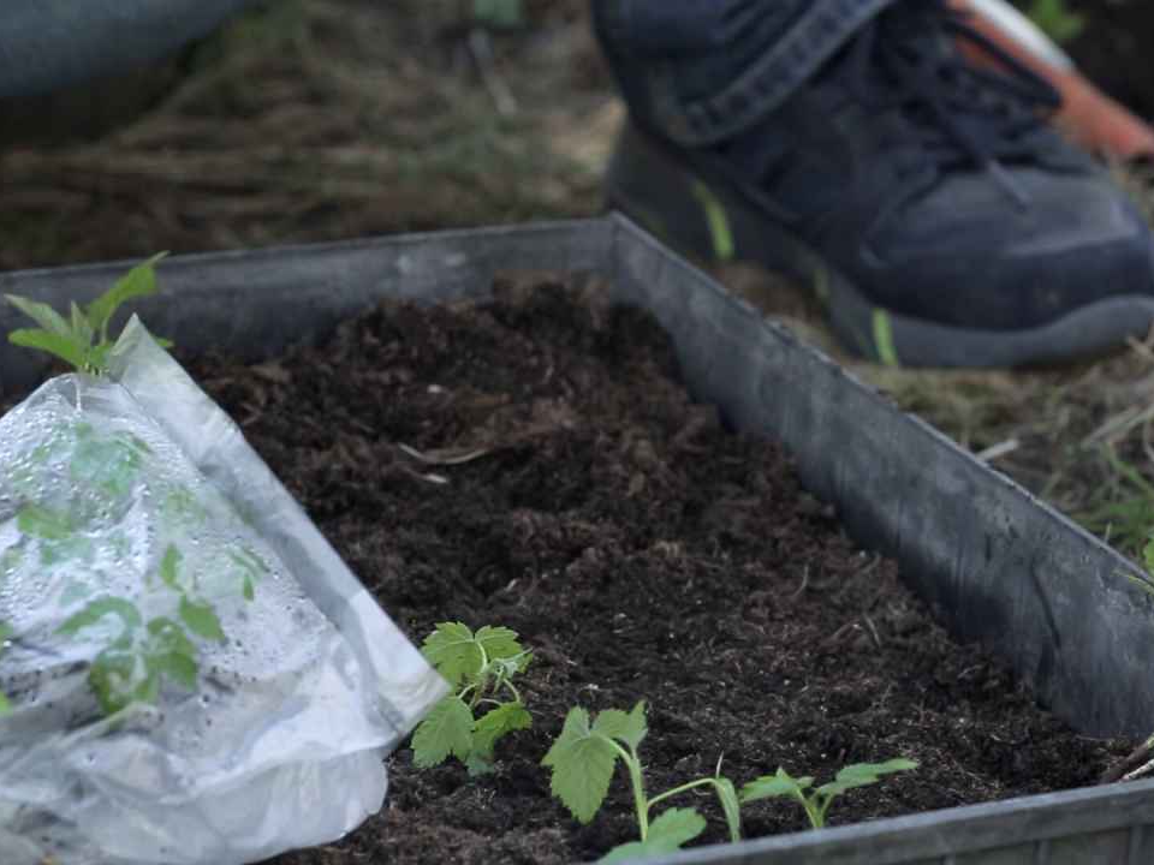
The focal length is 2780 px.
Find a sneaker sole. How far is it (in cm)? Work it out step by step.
Location: (846, 306)
Opposite edges: (606, 186), (1146, 334)
Apparent size = √((1146 - 606)² + (334 - 186)²) = 560 px
True size ≈ 27.7 cm
Depth = focal length × true size / apparent size = 2780 × 27.7 / 560 = 137.5 cm
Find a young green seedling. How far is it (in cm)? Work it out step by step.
Location: (595, 776)
Opposite edges: (558, 738), (733, 841)
Apparent size = √((733 - 558)² + (841 - 738)²) = 203 px
True size ≈ 6.5 cm
Depth = focal length × true size / apparent size = 2780 × 6.5 / 203 = 89.0 cm
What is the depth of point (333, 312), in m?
1.212
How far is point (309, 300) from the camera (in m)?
1.207
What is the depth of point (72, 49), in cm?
117.5
